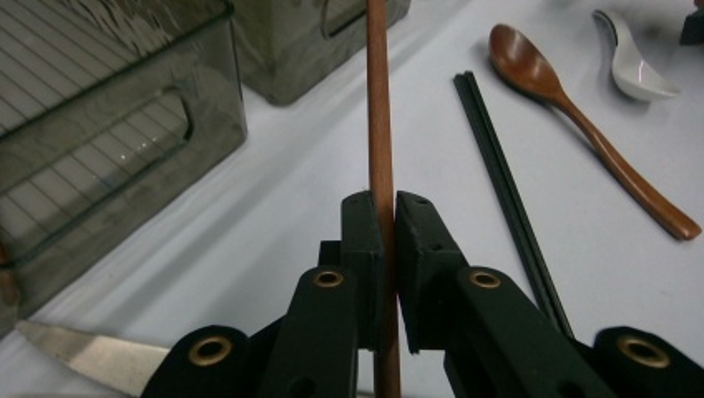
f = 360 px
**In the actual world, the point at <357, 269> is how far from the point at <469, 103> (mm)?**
194 mm

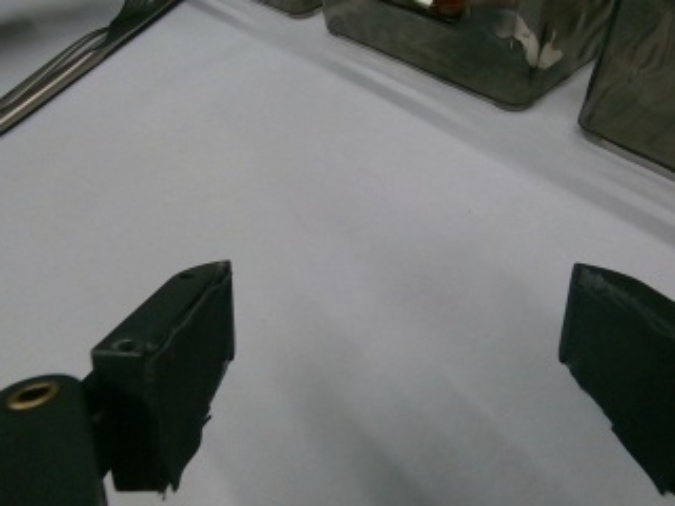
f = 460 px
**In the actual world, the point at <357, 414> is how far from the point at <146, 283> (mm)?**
97 mm

